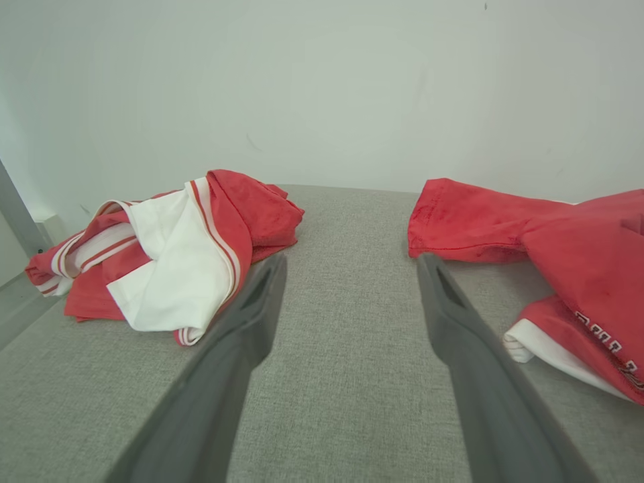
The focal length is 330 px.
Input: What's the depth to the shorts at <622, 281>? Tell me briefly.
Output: Close to 19.6 centimetres.
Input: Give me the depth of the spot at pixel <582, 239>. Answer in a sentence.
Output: It's roughly 21.5 centimetres from the lens.
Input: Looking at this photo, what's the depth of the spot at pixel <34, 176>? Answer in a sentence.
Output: That's 83.6 centimetres.
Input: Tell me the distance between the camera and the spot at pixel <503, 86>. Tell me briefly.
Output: About 51.6 centimetres from the camera.
